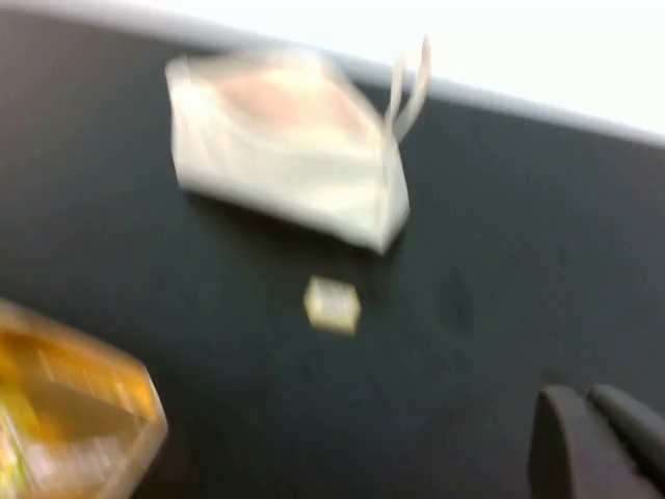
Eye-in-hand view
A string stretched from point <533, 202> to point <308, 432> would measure 9.8 inches.
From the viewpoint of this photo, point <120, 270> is 17.3 inches away.
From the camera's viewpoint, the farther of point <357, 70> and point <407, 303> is point <357, 70>.
